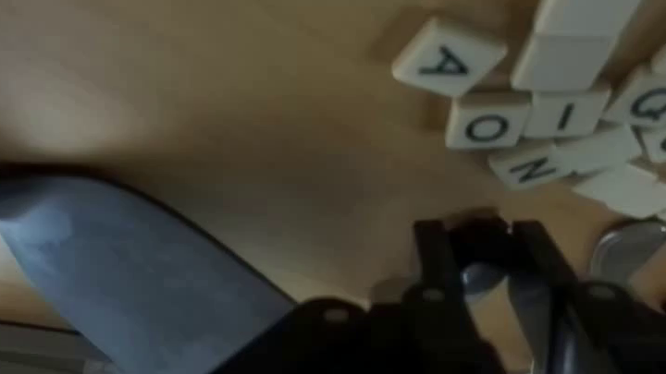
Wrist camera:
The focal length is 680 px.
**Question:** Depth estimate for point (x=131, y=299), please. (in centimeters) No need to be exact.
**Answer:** 20 centimeters

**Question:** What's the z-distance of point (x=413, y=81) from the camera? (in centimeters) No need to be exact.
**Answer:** 15 centimeters

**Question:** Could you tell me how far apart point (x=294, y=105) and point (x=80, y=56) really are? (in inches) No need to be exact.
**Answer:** 2 inches

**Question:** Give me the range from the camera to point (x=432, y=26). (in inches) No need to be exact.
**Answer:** 5 inches

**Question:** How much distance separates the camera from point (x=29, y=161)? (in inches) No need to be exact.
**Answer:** 7 inches

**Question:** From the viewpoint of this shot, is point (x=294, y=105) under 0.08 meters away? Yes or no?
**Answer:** no

